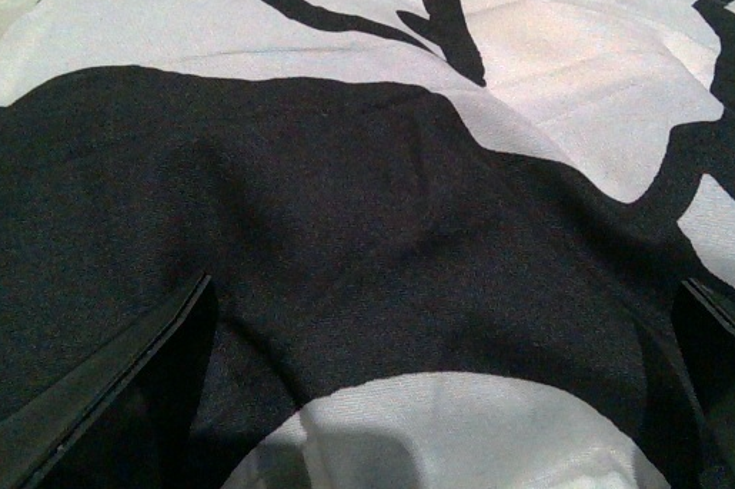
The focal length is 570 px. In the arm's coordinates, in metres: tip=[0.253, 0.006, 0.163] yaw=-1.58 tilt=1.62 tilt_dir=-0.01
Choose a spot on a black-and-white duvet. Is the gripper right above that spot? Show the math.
Black-and-white duvet: pixel (505, 43)
Where the gripper would land: (433, 371)
Error right in the picture ≈ 0.032 m
Error up in the picture ≈ 0.120 m
Picture right, in the arm's axes = (cos(yaw), sin(yaw)) = (cos(-1.58), sin(-1.58)) = (-0.009, -1.000)
Picture up, in the arm's axes = (-sin(yaw), cos(yaw)) = (1.000, -0.009)
Move = error right × picture right + error up × picture up = 0.032 × (-0.009, -1.000) + 0.120 × (1.000, -0.009) = (0.120, -0.033) m
New position = tip + move = (0.253, 0.006) + (0.120, -0.033) = (0.373, -0.027) m
Distance to move = √(0.120² + (-0.033)²) = 0.124 m
Lined up (within 0.02 m)? 0.124 ≥ 0.02, so no
